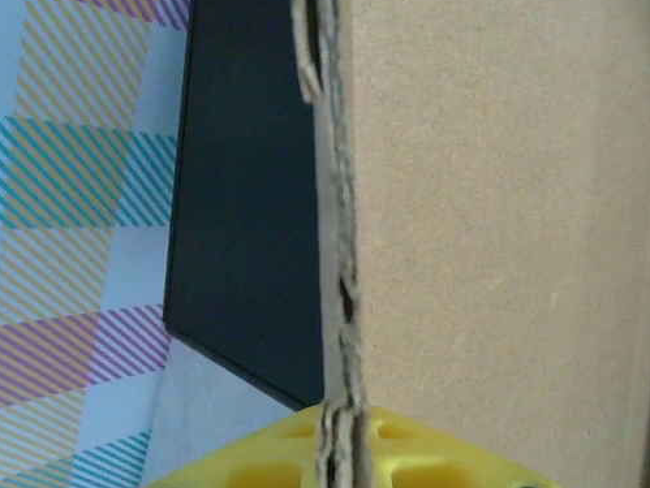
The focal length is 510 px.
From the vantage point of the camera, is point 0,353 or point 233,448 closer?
point 233,448

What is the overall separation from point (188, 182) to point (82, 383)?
0.829 ft

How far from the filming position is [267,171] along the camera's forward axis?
1.108 feet

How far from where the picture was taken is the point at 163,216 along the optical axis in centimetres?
48.6

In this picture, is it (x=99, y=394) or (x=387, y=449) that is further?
(x=99, y=394)

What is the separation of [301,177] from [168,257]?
15.9 cm

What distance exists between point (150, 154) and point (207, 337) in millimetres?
171

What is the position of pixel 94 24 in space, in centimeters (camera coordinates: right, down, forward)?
(-16.6, -15.9, 37.2)

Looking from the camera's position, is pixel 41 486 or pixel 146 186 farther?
pixel 41 486

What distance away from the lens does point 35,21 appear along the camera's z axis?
0.35m

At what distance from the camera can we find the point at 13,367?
450mm

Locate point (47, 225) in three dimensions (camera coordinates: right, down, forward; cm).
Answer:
(-22.2, -1.5, 41.5)

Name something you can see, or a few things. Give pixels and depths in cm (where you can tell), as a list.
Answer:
- tall back panel (507, 216)
- black case (248, 189): 35.1 cm

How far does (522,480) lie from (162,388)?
55.7 centimetres

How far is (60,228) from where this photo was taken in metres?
0.42

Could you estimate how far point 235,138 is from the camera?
357 millimetres

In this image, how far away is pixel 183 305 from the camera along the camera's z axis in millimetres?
411

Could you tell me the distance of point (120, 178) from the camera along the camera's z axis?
1.444 ft
